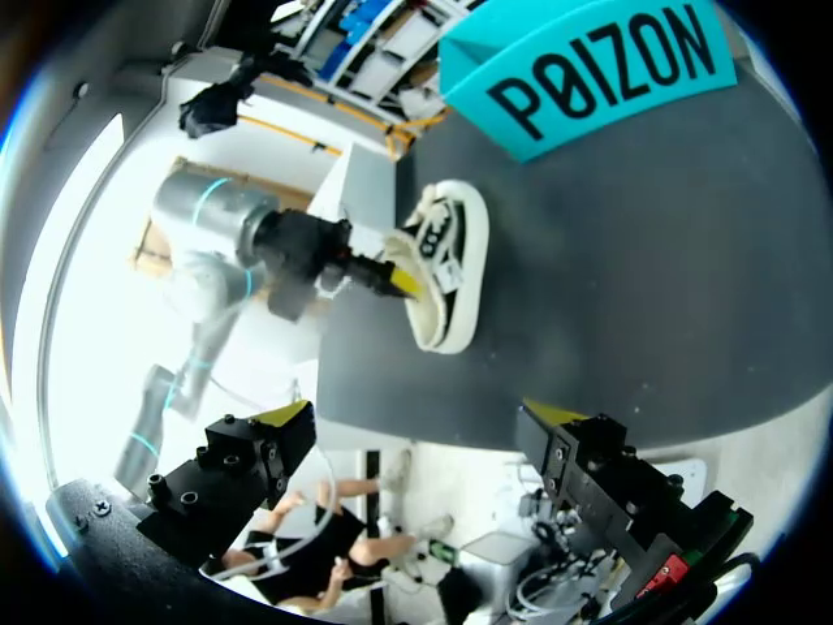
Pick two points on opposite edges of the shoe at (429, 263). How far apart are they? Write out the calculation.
Physical size ≈ 13.5 cm
Edge pixels: (384, 257), (483, 271)
Size in pixels = sqrt((483 - 384)^2 + (271 - 257)^2) = 100 px
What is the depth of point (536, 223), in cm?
30.2
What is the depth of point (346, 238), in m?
0.275
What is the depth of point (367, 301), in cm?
61.3
